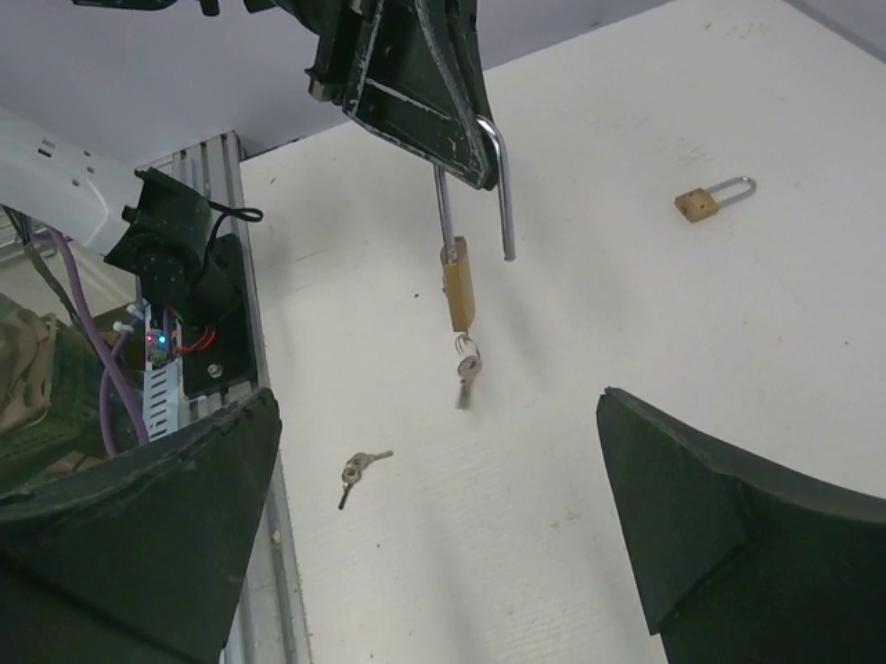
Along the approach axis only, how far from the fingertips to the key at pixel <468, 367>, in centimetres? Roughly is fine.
19 centimetres
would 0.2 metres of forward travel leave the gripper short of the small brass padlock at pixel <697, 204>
yes
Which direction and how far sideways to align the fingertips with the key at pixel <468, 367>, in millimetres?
21 millimetres right
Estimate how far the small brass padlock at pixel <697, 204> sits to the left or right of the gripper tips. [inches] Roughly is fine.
9 inches right
